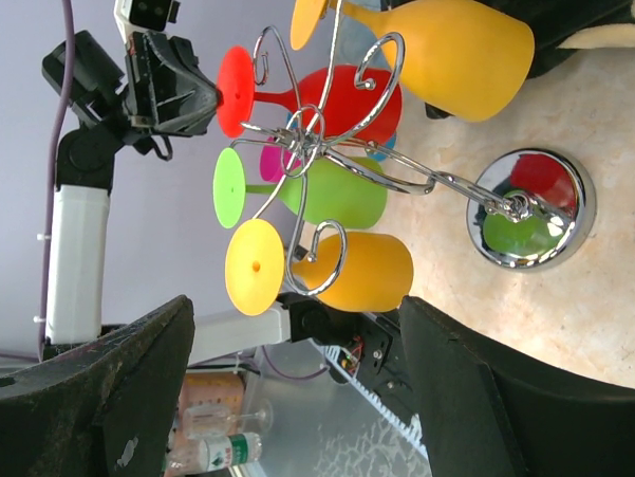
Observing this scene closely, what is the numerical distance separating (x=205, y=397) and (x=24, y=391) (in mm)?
938

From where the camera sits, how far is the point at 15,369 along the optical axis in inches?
29.34

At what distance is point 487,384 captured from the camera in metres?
0.081

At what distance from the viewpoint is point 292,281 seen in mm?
300

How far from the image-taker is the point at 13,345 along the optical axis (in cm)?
73.9

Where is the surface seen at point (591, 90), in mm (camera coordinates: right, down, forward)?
(295, -159, 451)

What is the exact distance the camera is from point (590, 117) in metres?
0.448

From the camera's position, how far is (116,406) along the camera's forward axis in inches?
3.29

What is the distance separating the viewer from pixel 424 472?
0.558 metres

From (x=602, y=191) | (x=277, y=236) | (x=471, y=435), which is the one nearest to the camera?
(x=471, y=435)

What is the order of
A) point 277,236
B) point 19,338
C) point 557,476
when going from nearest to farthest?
point 557,476, point 277,236, point 19,338

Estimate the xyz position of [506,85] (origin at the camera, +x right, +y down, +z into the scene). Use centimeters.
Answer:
(14.3, -11.6, 31.6)

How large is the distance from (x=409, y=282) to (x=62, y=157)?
39.0 centimetres

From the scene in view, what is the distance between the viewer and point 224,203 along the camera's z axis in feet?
1.325

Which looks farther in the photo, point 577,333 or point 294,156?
point 577,333

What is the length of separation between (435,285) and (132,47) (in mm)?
472

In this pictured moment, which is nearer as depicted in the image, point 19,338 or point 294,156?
point 294,156

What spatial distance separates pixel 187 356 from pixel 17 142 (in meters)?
0.708

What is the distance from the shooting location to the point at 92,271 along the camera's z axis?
18.64 inches

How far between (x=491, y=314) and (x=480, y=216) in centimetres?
12.3

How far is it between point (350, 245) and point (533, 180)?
243mm

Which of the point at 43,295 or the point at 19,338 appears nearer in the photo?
the point at 43,295

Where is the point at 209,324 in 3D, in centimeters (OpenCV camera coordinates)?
(-14.7, 11.7, 55.8)
